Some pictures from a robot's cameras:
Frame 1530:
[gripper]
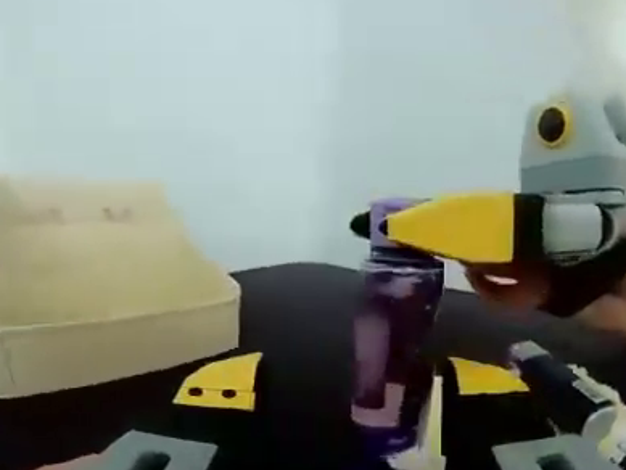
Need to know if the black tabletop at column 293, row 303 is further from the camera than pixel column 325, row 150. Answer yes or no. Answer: no
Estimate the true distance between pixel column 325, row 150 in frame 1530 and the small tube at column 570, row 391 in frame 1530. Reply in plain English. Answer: My estimate is 63.0 cm.
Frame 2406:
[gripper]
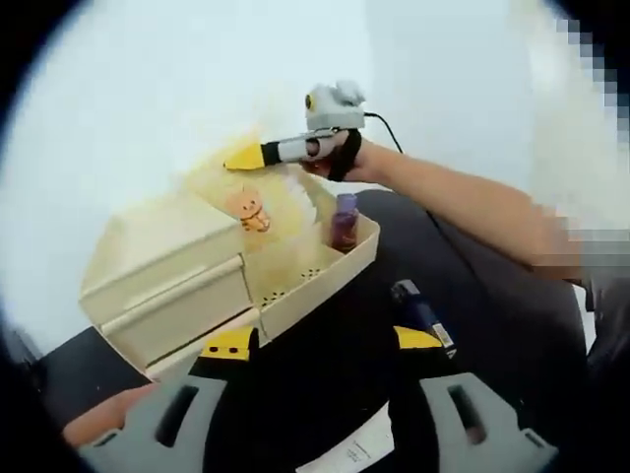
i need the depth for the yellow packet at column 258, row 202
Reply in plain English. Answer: It's roughly 26.4 cm from the lens.
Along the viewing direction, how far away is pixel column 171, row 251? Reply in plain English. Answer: 10.6 cm from the camera.
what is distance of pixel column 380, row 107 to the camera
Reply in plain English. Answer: 56.1 cm or so.
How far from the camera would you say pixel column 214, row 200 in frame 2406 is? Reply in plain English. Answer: The depth is 24.1 cm.
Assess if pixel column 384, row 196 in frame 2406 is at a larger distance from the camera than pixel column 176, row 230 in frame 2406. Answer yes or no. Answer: yes
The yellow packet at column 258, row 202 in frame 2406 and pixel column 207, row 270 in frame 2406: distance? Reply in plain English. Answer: They're about 15.2 cm apart.
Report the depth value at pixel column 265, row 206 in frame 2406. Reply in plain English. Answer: Around 27.1 cm.
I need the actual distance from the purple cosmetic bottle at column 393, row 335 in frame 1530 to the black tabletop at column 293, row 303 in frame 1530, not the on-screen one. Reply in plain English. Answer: About 33.7 cm.
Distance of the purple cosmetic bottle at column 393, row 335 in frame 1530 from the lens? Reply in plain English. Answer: 12.4 cm, roughly.
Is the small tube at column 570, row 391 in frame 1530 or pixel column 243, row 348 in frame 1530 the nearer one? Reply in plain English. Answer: It's the small tube at column 570, row 391 in frame 1530.
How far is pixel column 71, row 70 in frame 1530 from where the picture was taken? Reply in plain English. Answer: 30.7 cm or so.
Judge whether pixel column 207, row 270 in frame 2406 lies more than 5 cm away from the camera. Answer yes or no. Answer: yes
